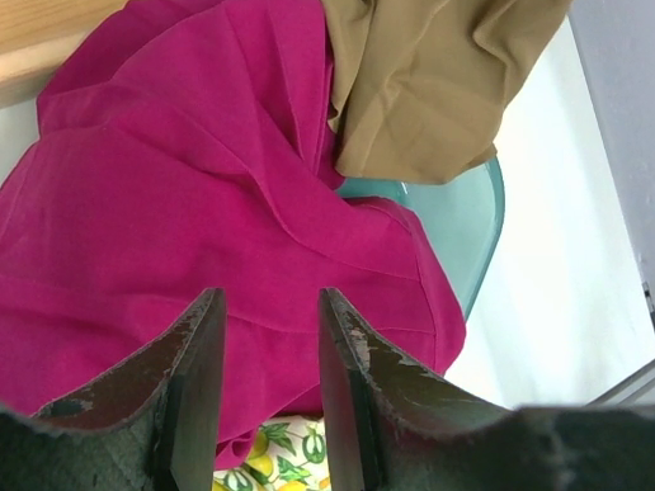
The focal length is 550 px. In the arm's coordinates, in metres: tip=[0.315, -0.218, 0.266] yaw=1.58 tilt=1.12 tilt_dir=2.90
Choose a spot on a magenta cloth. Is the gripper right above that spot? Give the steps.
Magenta cloth: at (166, 198)
Spot straight below the gripper: (107, 318)
Error right in the image ≈ 0.005 m
Error up in the image ≈ 0.056 m
Image right, in the arm's axes = (cos(yaw), sin(yaw)) = (cos(1.58), sin(1.58)) = (-0.009, 1.000)
Image up, in the arm's axes = (-sin(yaw), cos(yaw)) = (-1.000, -0.009)
Move = error right × image right + error up × image up = 0.005 × (-0.009, 1.000) + 0.056 × (-1.000, -0.009) = (-0.056, 0.004) m
Target = tip + move = (0.315, -0.218) + (-0.056, 0.004) = (0.259, -0.214) m
Distance to move = √((-0.056)² + 0.004²) = 0.056 m
Lined up (within 0.02 m)? 0.056 ≥ 0.02, so no
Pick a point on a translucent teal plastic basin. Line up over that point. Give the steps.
Translucent teal plastic basin: at (457, 207)
Spot straight below the gripper: (107, 318)
Error right in the image ≈ 0.274 m
Error up in the image ≈ 0.092 m
Image right, in the arm's axes = (cos(yaw), sin(yaw)) = (cos(1.58), sin(1.58)) = (-0.009, 1.000)
Image up, in the arm's axes = (-sin(yaw), cos(yaw)) = (-1.000, -0.009)
Move = error right × image right + error up × image up = 0.274 × (-0.009, 1.000) + 0.092 × (-1.000, -0.009) = (-0.094, 0.273) m
Target = tip + move = (0.315, -0.218) + (-0.094, 0.273) = (0.221, 0.055) m
Distance to move = √((-0.094)² + 0.273²) = 0.289 m
Lined up before moving (within 0.02 m)? 0.289 ≥ 0.02, so no
